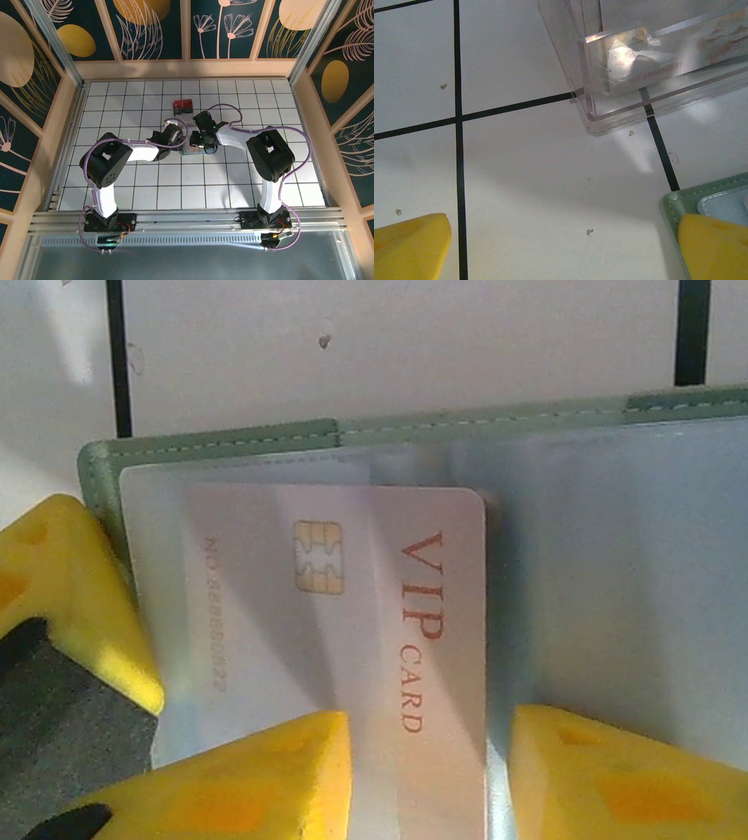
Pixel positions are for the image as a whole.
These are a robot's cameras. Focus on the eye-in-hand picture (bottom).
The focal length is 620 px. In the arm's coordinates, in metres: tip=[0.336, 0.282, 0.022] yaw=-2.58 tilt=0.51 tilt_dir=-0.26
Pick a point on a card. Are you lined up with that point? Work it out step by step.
Card: pixel (419, 602)
Where the gripper would land: (435, 735)
Error right in the picture: about -0.002 m
Error up in the picture: about 0.021 m
Picture right, in the arm's axes = (cos(yaw), sin(yaw)) = (cos(-2.58), sin(-2.58)) = (-0.846, -0.533)
Picture up, in the arm's axes = (-sin(yaw), cos(yaw)) = (0.533, -0.846)
Move = error right * picture right + error up * picture up = -0.002 * (-0.846, -0.533) + 0.021 * (0.533, -0.846) = (0.013, -0.017) m
Goal = tip + move = (0.336, 0.282) + (0.013, -0.017) = (0.349, 0.265) m
Distance to move = sqrt(0.013^2 + (-0.017)^2) = 0.021 m
Lined up (within 0.02 m)? 0.021 >= 0.02, so no
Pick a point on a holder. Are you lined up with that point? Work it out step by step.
Holder: pixel (464, 424)
Where the gripper would land: (435, 735)
Error right in the picture: about 0.004 m
Error up in the picture: about 0.047 m
Picture right, in the arm's axes = (cos(yaw), sin(yaw)) = (cos(-2.58), sin(-2.58)) = (-0.846, -0.533)
Picture up, in the arm's axes = (-sin(yaw), cos(yaw)) = (0.533, -0.846)
Move = error right * picture right + error up * picture up = 0.004 * (-0.846, -0.533) + 0.047 * (0.533, -0.846) = (0.022, -0.042) m
Goal = tip + move = (0.336, 0.282) + (0.022, -0.042) = (0.358, 0.240) m
Distance to move = sqrt(0.022^2 + (-0.042)^2) = 0.047 m
Lined up (within 0.02 m)? 0.047 >= 0.02, so no
